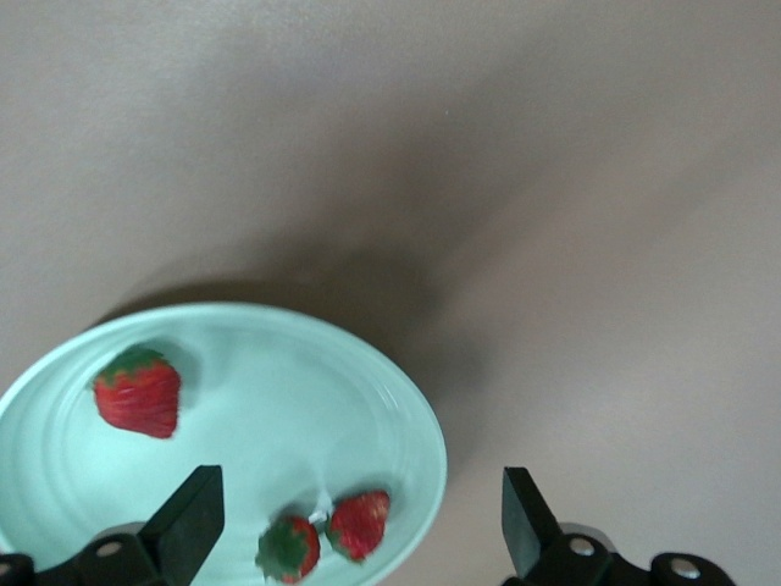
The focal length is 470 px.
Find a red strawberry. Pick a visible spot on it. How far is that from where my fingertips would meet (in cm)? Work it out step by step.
Where the fingertips would meet: pixel (364, 477), depth ≈ 16.4 cm
Red strawberry: pixel (137, 390), depth ≈ 18.2 cm
Forward = object depth - fingertip depth = 18.2 - 16.4 = 1.8 cm
Right of the fingertips ≈ -8.9 cm
Down from the fingertips ≈ -2.7 cm
Straight-line distance = √(forward² + right² + down²) = √(1.8² + (-8.9)² + (-2.7)²) = 9.5 cm
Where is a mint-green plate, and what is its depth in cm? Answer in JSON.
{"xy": [308, 418], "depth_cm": 22.8}
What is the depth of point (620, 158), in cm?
20.2
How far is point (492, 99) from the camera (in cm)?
18.4
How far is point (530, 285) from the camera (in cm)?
22.2
